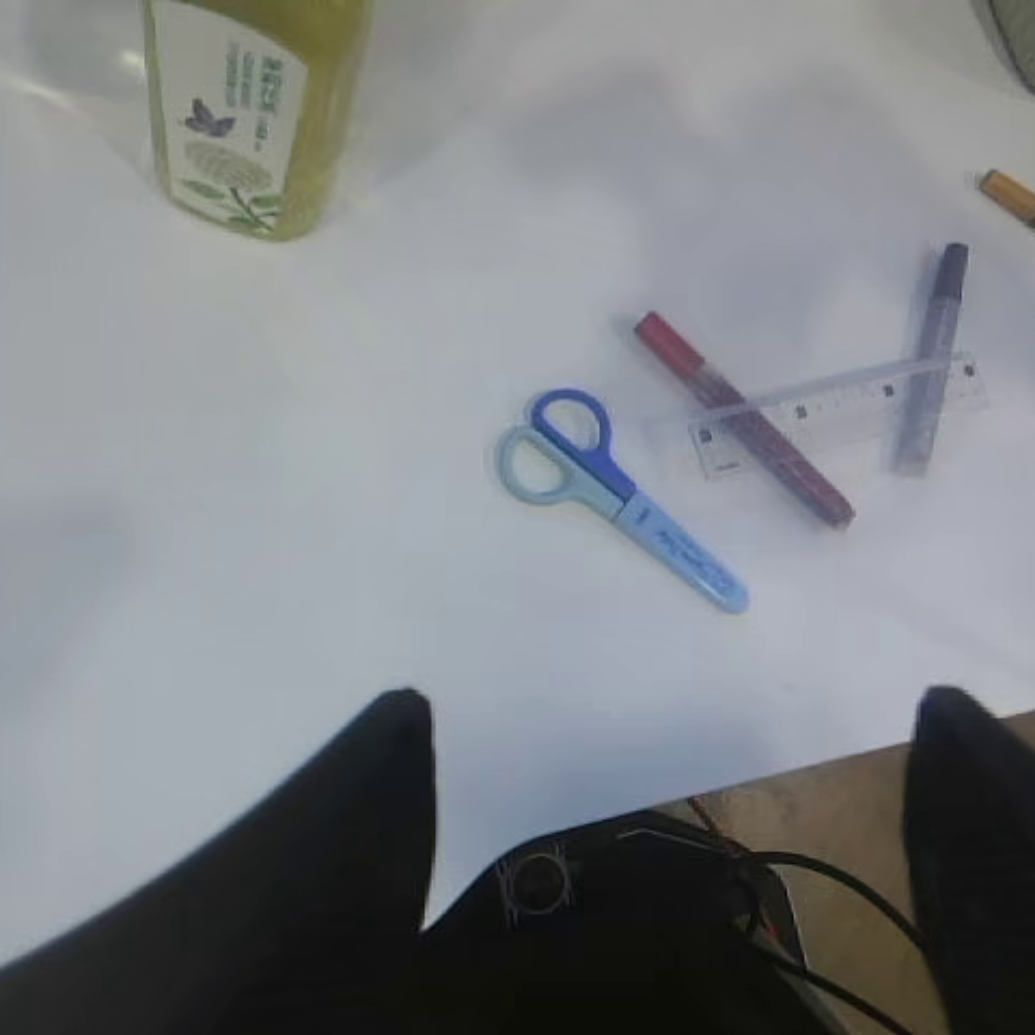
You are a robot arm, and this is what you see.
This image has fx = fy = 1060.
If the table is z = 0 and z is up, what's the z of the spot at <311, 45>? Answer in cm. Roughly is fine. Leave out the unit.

12

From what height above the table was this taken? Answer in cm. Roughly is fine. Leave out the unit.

40

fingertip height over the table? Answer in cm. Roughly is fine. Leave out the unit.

29

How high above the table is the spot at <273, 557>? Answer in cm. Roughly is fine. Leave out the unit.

0

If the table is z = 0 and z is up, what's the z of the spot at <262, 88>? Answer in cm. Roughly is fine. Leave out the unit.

10

